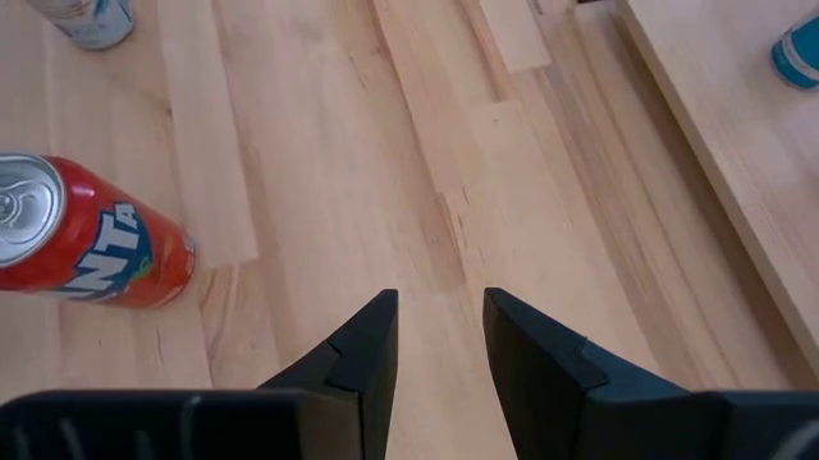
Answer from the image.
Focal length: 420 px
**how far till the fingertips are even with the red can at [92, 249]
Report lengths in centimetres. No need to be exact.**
approximately 8 cm

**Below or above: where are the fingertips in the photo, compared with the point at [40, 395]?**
above

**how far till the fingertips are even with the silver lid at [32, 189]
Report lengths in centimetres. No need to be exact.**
approximately 8 cm

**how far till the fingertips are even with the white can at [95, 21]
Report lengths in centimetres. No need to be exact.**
approximately 26 cm

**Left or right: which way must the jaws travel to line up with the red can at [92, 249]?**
left

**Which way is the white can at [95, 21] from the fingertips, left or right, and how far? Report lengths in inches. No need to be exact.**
10 in to the left

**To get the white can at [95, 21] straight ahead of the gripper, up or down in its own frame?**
up

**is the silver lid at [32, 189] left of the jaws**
yes

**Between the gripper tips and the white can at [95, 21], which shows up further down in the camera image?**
the gripper tips

